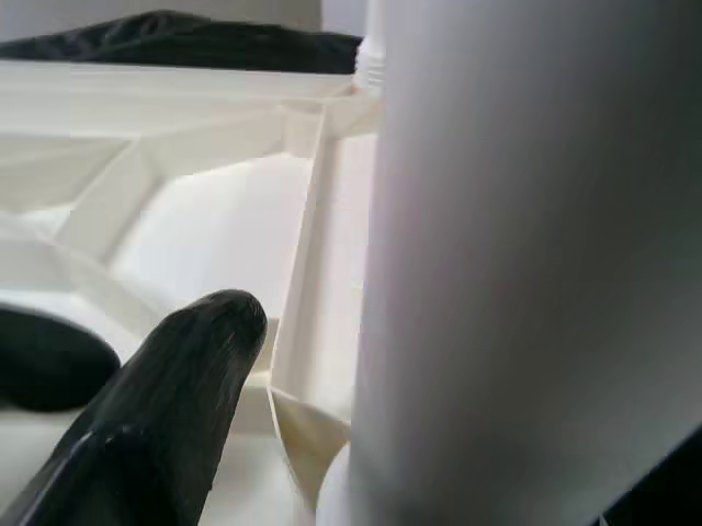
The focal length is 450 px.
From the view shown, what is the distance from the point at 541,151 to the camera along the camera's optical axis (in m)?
0.04

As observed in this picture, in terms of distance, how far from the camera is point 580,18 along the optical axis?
0.04m

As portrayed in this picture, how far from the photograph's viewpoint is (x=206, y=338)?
0.07 m

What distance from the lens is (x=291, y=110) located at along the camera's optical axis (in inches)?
10.88

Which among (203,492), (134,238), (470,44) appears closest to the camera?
(470,44)

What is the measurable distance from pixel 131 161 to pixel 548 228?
0.26m

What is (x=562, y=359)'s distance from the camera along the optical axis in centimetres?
5.6

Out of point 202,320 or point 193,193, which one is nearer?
point 202,320

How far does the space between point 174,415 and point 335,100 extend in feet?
0.81

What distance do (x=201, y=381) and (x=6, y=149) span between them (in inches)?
10.52

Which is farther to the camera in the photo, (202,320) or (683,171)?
(202,320)

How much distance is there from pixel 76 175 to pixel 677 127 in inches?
10.81

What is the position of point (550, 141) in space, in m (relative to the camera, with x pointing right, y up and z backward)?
(0.020, 0.011, -0.044)

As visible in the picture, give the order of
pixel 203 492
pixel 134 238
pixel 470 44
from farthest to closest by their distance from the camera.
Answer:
pixel 134 238 > pixel 203 492 > pixel 470 44

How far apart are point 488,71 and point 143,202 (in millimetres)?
232

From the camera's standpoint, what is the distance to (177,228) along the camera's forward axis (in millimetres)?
218

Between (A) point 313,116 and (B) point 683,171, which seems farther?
(A) point 313,116

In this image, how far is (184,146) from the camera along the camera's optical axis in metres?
0.27

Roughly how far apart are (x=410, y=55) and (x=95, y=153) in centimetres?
26.4

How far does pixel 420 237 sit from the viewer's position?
5.2 cm

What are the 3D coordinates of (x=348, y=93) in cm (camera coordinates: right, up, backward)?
(-0.2, 10.6, -28.7)

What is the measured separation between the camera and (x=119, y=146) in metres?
0.27

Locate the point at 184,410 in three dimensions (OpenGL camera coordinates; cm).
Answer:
(-2.4, -2.2, -6.3)
